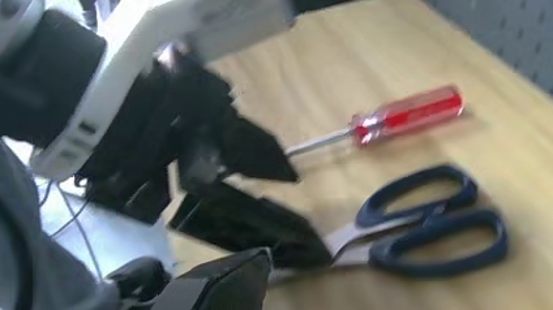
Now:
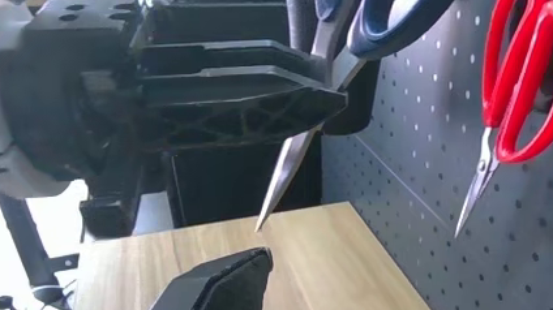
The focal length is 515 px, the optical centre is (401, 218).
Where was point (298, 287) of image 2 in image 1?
[373, 70]
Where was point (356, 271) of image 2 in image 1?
[432, 51]
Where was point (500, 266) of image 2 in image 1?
out of view
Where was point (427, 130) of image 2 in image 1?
out of view
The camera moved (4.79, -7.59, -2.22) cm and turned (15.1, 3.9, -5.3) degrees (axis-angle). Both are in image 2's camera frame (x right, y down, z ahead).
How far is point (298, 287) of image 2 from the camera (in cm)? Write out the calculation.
Match in image 1: (373, 70)
Lens distortion: small
With the camera's turn undone = (373, 70) rotated by (-15.1, -3.9, 5.3) degrees = (347, 206)
Parallax in y = 206 - 287 = -81 px
Pixels from centre = 206 - 218 = -12 px
Depth = (focal length * move down - pixels from centre * move ahead) / parallax = (515 * (-7.59) - (-12) * (-2.22)) / (-81) = (-3908.85 - 26.64) / (-81) = -3935.49 / (-81) = 48.6 cm
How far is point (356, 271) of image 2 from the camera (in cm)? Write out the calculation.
Match in image 1: (432, 51)
Lens distortion: small
With the camera's turn undone = (432, 51) rotated by (-15.1, -3.9, 5.3) degrees = (405, 194)
Parallax in y = 194 - 271 = -77 px
Pixels from centre = 194 - 218 = -24 px
Depth = (focal length * move down - pixels from centre * move ahead) / parallax = (515 * (-7.59) - (-24) * (-2.22)) / (-77) = (-3908.85 - 53.28) / (-77) = -3962.13 / (-77) = 51.5 cm
